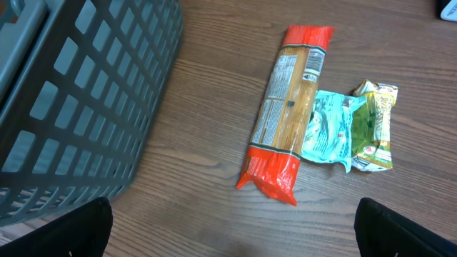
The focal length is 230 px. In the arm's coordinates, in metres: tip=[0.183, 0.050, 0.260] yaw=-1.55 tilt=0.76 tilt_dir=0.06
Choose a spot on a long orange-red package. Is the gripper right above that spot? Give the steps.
Long orange-red package: pixel (272, 160)
Spot straight below the gripper: (235, 204)
Error right in the picture ≈ 0.052 m
Error up in the picture ≈ 0.060 m
Picture right, in the arm's axes = (cos(yaw), sin(yaw)) = (cos(-1.55), sin(-1.55)) = (0.021, -1.000)
Picture up, in the arm's axes = (-sin(yaw), cos(yaw)) = (1.000, 0.021)
Move = error right × picture right + error up × picture up = 0.052 × (0.021, -1.000) + 0.060 × (1.000, 0.021) = (0.061, -0.051) m
New position = tip + move = (0.183, 0.050) + (0.061, -0.051) = (0.244, -0.001) m
Length of the move = √(0.061² + (-0.051)²) = 0.080 m
Lined up (within 0.02 m)? 0.080 ≥ 0.02, so no
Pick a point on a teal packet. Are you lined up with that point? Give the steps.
Teal packet: pixel (327, 142)
Spot straight below the gripper: (235, 204)
Error right in the picture ≈ 0.135 m
Error up in the picture ≈ 0.088 m
Picture right, in the arm's axes = (cos(yaw), sin(yaw)) = (cos(-1.55), sin(-1.55)) = (0.021, -1.000)
Picture up, in the arm's axes = (-sin(yaw), cos(yaw)) = (1.000, 0.021)
Move = error right × picture right + error up × picture up = 0.135 × (0.021, -1.000) + 0.088 × (1.000, 0.021) = (0.091, -0.133) m
New position = tip + move = (0.183, 0.050) + (0.091, -0.133) = (0.274, -0.083) m
Length of the move = √(0.091² + (-0.133)²) = 0.161 m
Lined up (within 0.02 m)? 0.161 ≥ 0.02, so no
